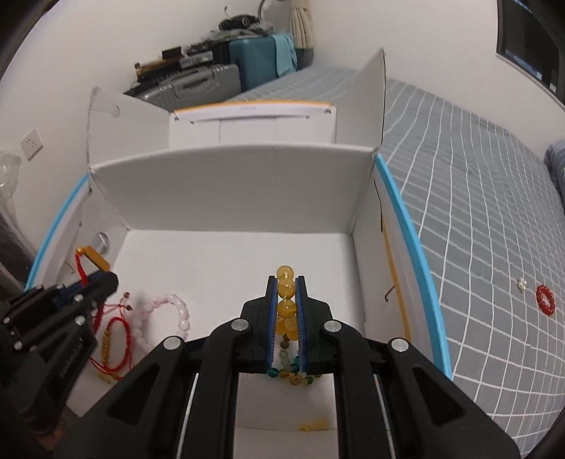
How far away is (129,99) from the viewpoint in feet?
0.760

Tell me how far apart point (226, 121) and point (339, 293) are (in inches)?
14.43

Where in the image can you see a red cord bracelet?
(117, 335)

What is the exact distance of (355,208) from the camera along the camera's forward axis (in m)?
0.232

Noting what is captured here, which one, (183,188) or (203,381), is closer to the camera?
(203,381)

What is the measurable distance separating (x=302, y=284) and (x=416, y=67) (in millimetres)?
1179

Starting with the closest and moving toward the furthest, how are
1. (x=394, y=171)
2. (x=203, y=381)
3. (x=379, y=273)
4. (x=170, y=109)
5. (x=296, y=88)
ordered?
(x=203, y=381) < (x=379, y=273) < (x=394, y=171) < (x=170, y=109) < (x=296, y=88)

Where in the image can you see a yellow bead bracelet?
(286, 290)

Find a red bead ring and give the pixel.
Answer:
[545,299]

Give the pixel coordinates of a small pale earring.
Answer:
[522, 282]

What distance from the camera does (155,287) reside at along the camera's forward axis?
8.59 inches

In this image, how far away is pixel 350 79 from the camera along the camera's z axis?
0.802m

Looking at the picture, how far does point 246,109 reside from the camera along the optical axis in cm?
37.2

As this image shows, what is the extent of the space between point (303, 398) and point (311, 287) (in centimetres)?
11.6

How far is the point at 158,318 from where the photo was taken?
0.636 feet

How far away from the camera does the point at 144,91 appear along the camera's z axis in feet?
1.724

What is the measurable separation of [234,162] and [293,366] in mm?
193

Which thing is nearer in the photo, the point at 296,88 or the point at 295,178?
the point at 295,178

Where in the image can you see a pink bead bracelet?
[177,311]

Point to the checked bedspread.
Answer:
[477,184]

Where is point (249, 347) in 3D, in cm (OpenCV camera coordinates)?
(-1.3, 4.1, 6.7)

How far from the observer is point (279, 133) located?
385 millimetres

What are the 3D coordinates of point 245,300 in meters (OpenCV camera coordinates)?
(-0.044, 0.073, 0.213)
